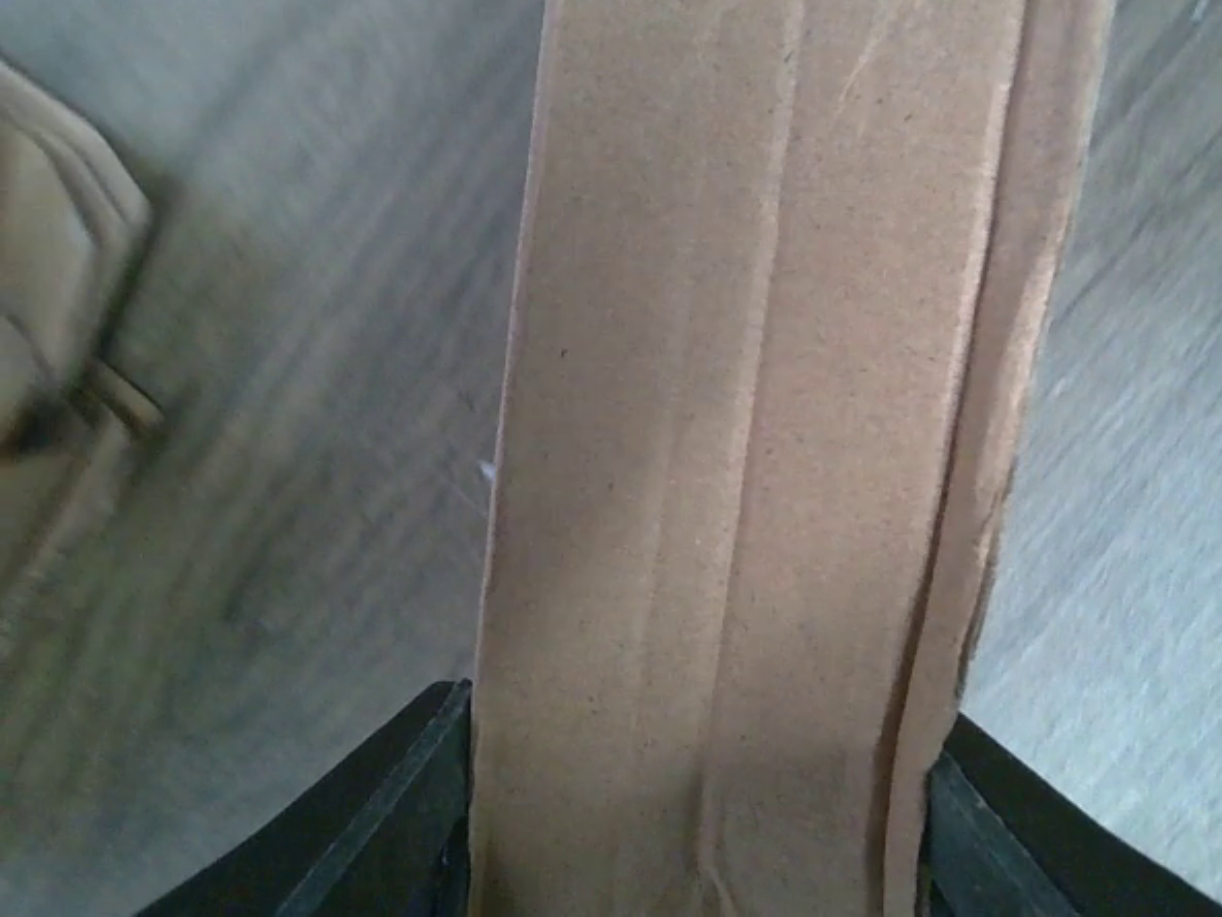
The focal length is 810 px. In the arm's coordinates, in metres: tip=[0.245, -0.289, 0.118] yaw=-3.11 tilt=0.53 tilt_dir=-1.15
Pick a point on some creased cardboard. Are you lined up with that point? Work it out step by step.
Creased cardboard: at (810, 137)
Where the gripper would land: (674, 723)
Gap right in the picture ≈ 0.019 m
Gap up in the picture ≈ 0.060 m
Picture right, in the arm's axes = (cos(yaw), sin(yaw)) = (cos(-3.11), sin(-3.11)) = (-1.000, -0.032)
Picture up, in the arm's axes = (-sin(yaw), cos(yaw)) = (0.032, -1.000)
Move = gap right * picture right + gap up * picture up = 0.019 * (-1.000, -0.032) + 0.060 * (0.032, -1.000) = (-0.017, -0.061) m
Goal = tip + move = (0.245, -0.289) + (-0.017, -0.061) = (0.228, -0.350) m
Distance to move = sqrt((-0.017)^2 + (-0.061)^2) = 0.063 m
Lined up (within 0.02 m)? 0.063 >= 0.02, so no
